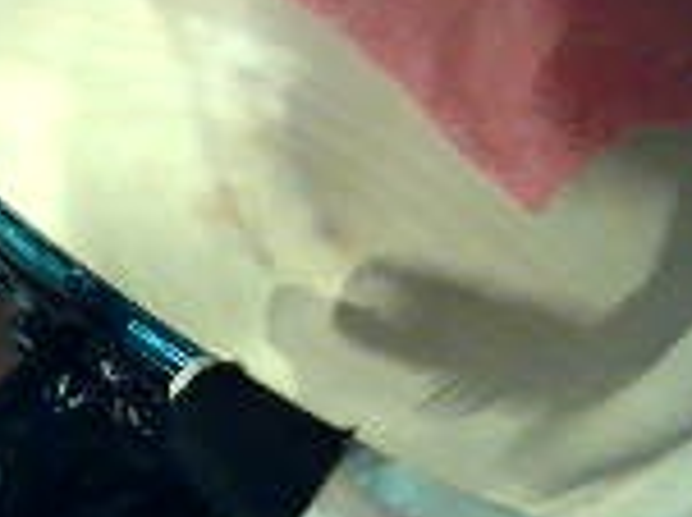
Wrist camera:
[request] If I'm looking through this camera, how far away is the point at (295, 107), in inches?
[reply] 2.4
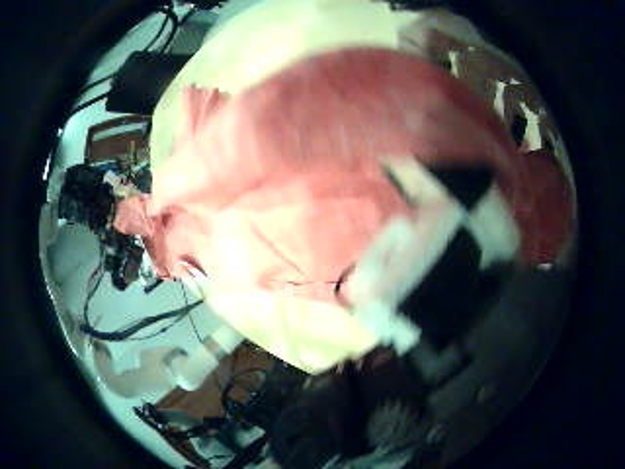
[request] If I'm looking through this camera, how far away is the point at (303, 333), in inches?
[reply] 8.2
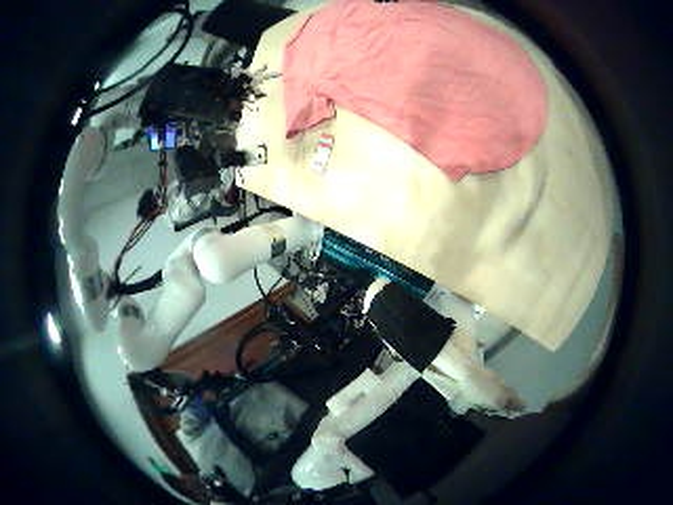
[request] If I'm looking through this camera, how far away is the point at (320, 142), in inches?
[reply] 12.7
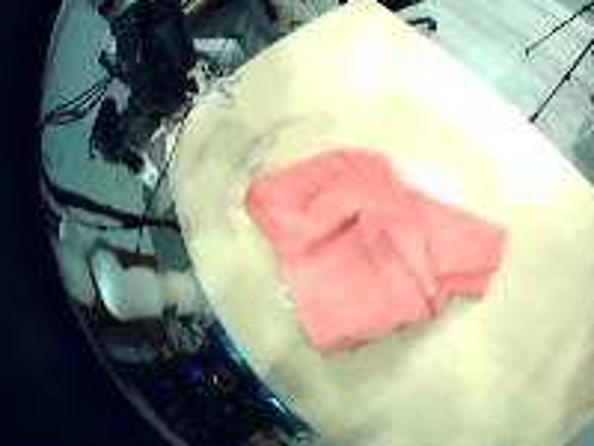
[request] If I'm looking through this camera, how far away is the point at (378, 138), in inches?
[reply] 15.0
